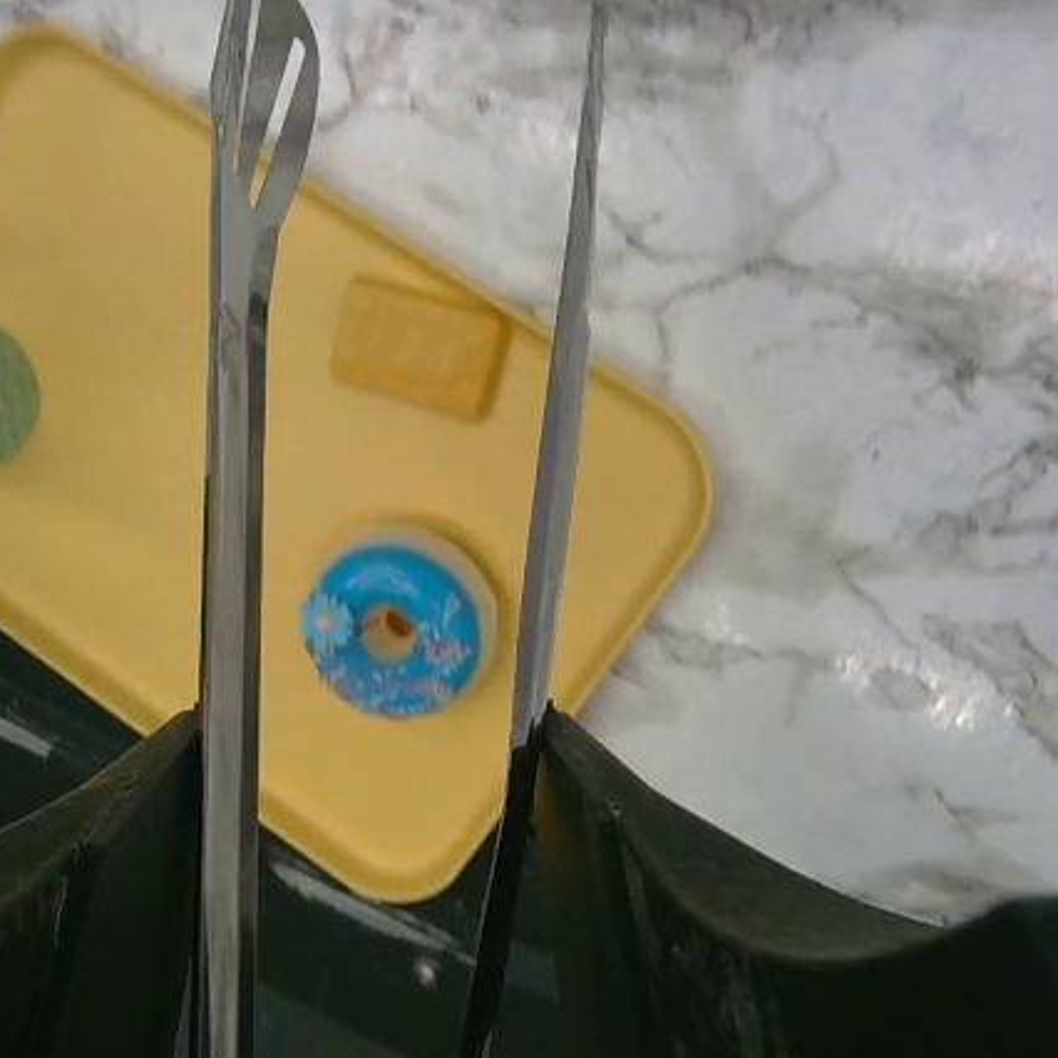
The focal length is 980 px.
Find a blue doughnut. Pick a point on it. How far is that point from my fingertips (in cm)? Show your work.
Where the fingertips would meet: at (373, 728), depth ≈ 14.9 cm
Blue doughnut: at (376, 579), depth ≈ 33.0 cm
Ahead = object depth - fingertip depth = 33.0 - 14.9 = 18.1 cm
Right of the fingertips ≈ -0.7 cm
Down from the fingertips ≈ -2.6 cm
Straight-line distance = sqrt(ahead^2 + right^2 + down^2) = sqrt(18.1^2 + (-0.7)^2 + (-2.6)^2) = 18.3 cm
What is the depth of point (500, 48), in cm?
30.6
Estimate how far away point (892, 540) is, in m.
0.31
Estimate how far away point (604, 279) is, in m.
0.32
